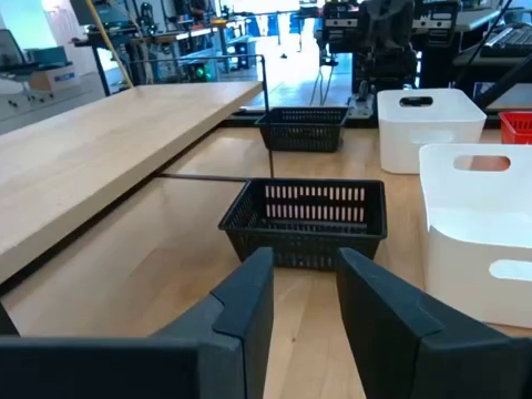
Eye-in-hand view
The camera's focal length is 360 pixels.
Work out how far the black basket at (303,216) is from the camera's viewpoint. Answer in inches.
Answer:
17.2
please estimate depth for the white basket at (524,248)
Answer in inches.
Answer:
9.4
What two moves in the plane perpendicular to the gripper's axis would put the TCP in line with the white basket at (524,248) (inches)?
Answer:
6.3 to the right / 2.2 down
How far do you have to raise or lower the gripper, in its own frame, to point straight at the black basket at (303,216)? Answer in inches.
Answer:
4.3 down
